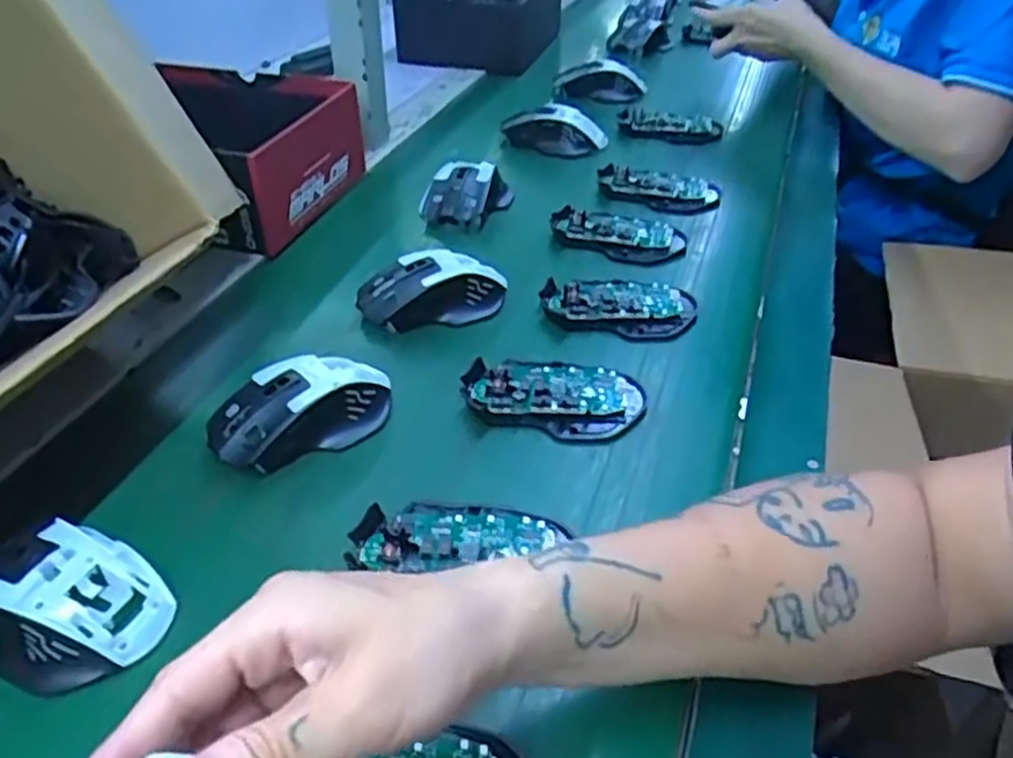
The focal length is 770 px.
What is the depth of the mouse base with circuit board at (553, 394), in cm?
50.3
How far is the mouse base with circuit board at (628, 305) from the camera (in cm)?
58.8
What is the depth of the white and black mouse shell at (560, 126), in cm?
84.7
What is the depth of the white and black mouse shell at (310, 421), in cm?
47.4
